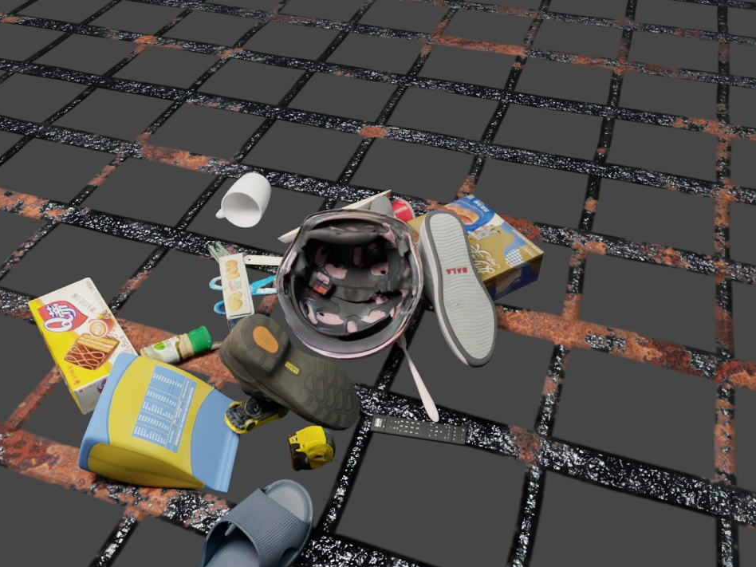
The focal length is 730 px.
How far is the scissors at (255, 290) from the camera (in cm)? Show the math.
Edge pixels: (208, 285), (273, 282)
Actual size across the view ≈ 11.4 cm
Apparent size = sqrt((273 - 208)^2 + (285 - 282)^2) = 65 px
Distance = focal length * actual size / apparent size = 730 * 11.4 / 65 = 128.0 cm
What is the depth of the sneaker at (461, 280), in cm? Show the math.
Edge pixels: (425, 214), (485, 364)
Actual size across the view ≈ 26.8 cm
Apparent size = sqrt((485 - 425)^2 + (364 - 214)^2) = 162 px
Distance = focal length * actual size / apparent size = 730 * 26.8 / 162 = 120.8 cm
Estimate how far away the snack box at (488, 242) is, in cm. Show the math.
Edge pixels: (468, 195), (518, 289)
Actual size across the view ≈ 19.3 cm
Apparent size = sqrt((518 - 468)^2 + (289 - 195)^2) = 106 px
Distance = focal length * actual size / apparent size = 730 * 19.3 / 106 = 132.9 cm
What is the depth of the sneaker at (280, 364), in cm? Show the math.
Edge pixels: (229, 333), (355, 423)
Actual size across the view ≈ 22.6 cm
Apparent size = sqrt((355 - 229)^2 + (423 - 333)^2) = 155 px
Distance = focal length * actual size / apparent size = 730 * 22.6 / 155 = 106.4 cm
